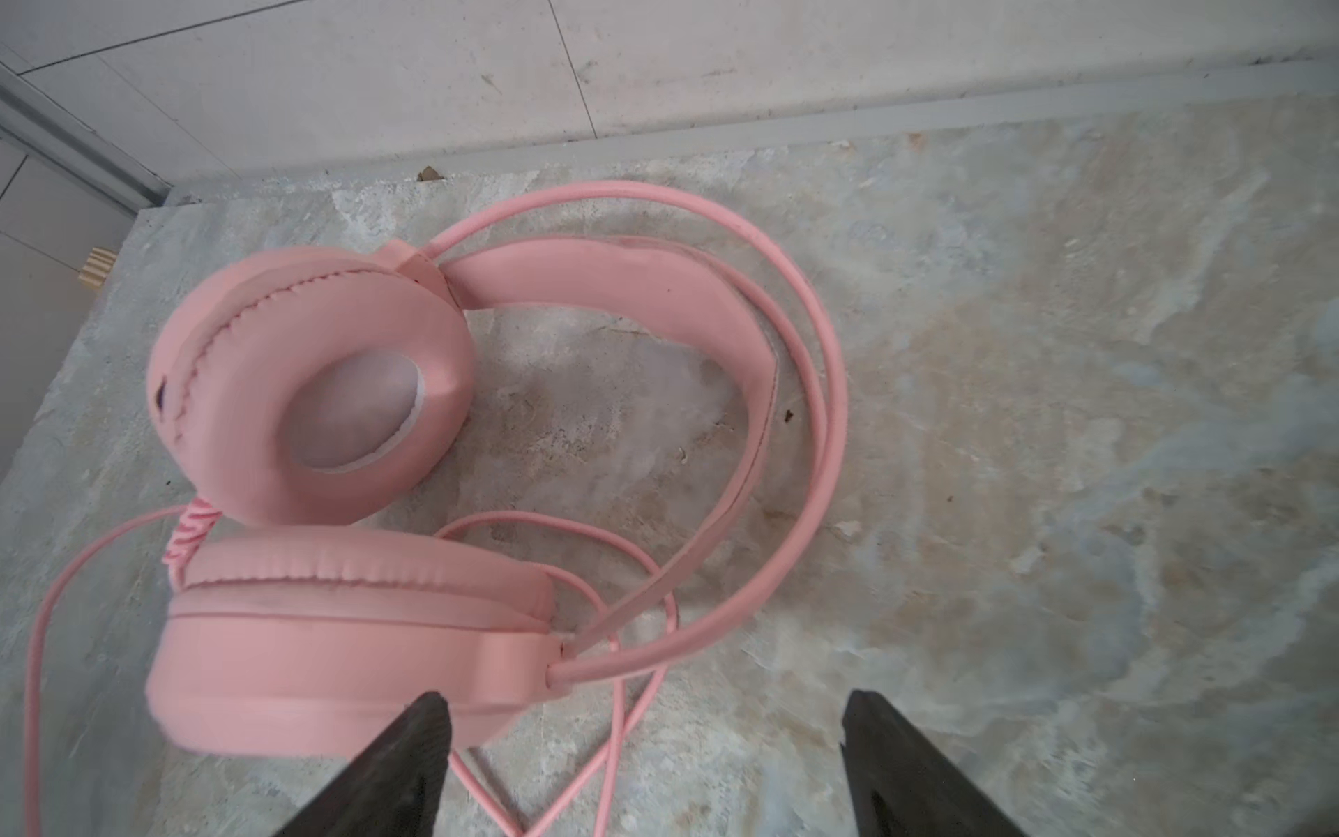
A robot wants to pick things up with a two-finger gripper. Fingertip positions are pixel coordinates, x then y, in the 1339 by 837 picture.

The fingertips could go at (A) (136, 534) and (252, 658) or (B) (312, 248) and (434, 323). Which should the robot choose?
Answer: B

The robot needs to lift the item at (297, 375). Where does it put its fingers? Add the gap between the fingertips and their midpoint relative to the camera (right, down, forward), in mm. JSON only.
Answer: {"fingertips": [[403, 779], [428, 510]], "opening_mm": 63, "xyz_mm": [-61, 46, 126]}

